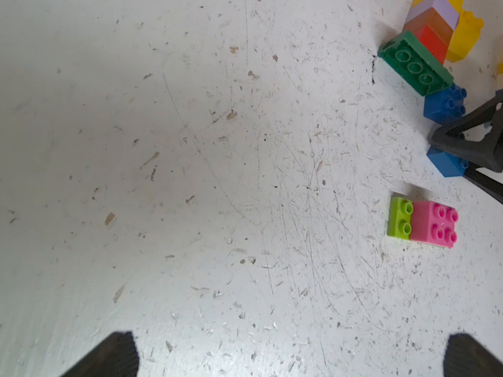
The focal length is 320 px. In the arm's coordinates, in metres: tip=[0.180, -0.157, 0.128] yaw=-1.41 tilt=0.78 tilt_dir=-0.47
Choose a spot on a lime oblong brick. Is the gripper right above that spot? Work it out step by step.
Lime oblong brick: pixel (399, 217)
Going straight down, the gripper lands at: (193, 282)
Offset right in the picture ≈ 0.168 m
Offset up in the picture ≈ 0.036 m
Picture right, in the arm's axes = (cos(yaw), sin(yaw)) = (cos(-1.41), sin(-1.41)) = (0.160, -0.987)
Picture up, in the arm's axes = (-sin(yaw), cos(yaw)) = (0.987, 0.160)
Move = offset right × picture right + offset up × picture up = 0.168 × (0.160, -0.987) + 0.036 × (0.987, 0.160) = (0.062, -0.160) m
Target = tip + move = (0.180, -0.157) + (0.062, -0.160) = (0.242, -0.317) m
Length of the move = √(0.062² + (-0.160)²) = 0.172 m
Lined up (within 0.02 m)? 0.172 ≥ 0.02, so no
